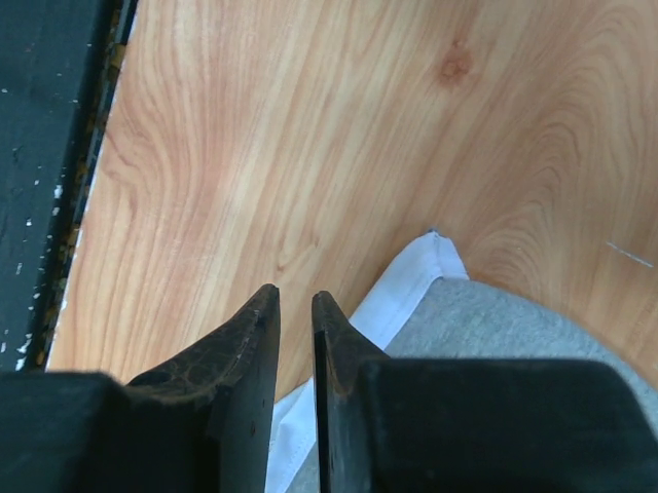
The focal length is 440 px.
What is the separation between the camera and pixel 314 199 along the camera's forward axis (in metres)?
0.172

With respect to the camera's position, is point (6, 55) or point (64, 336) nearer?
point (6, 55)

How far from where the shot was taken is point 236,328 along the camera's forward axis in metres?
0.105

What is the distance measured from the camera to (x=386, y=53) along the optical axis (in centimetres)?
16.1

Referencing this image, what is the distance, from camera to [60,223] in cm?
17.1

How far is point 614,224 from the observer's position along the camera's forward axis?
179 mm

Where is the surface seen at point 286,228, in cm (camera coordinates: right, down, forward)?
(-1.7, -0.7, 17.4)

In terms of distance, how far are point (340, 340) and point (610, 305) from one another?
14.5cm

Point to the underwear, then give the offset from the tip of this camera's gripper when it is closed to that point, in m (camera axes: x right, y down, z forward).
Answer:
(487, 318), offset (0.071, 0.010, 0.019)

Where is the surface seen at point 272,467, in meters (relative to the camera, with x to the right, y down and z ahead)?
(-0.024, 0.094, 0.186)

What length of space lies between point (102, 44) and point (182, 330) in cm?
11.4

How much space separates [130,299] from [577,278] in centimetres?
18.4

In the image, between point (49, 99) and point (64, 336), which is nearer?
point (49, 99)

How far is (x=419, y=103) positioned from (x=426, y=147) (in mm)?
16

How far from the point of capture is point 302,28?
15.8cm

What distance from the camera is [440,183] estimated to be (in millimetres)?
173

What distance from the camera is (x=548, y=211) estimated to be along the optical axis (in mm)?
177
